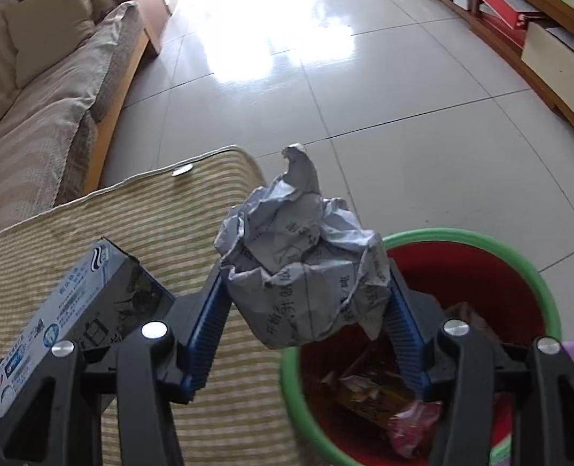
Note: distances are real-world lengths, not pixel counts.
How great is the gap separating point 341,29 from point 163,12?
1.355 m

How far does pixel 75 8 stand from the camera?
963 mm

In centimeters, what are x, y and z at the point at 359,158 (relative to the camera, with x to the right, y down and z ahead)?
(20.6, -20.8, 89.5)

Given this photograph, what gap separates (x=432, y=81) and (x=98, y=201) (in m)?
1.086

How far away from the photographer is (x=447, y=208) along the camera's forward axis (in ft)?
2.481

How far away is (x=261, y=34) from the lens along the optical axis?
1403 mm

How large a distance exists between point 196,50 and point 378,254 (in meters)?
1.732

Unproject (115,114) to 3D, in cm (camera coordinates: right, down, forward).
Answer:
(-66.3, -42.4, 107.0)

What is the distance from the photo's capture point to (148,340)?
0.076 meters

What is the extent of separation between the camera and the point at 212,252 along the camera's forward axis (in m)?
0.316

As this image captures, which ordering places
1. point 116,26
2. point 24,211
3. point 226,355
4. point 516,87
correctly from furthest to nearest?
point 116,26, point 516,87, point 24,211, point 226,355

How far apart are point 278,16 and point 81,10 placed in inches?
40.62

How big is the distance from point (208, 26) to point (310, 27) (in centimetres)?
68.7

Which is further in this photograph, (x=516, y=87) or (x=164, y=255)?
(x=516, y=87)

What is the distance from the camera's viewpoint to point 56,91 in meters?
0.833

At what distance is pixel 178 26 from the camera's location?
1.745m

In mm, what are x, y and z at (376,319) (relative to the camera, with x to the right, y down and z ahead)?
(28, 29, 102)

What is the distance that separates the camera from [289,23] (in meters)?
1.410

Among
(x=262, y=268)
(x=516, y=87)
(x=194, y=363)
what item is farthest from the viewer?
(x=516, y=87)

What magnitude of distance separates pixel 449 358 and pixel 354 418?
0.332 metres

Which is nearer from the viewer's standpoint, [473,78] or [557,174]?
[557,174]

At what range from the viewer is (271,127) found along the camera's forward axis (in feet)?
3.414

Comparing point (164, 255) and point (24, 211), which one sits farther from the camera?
point (24, 211)
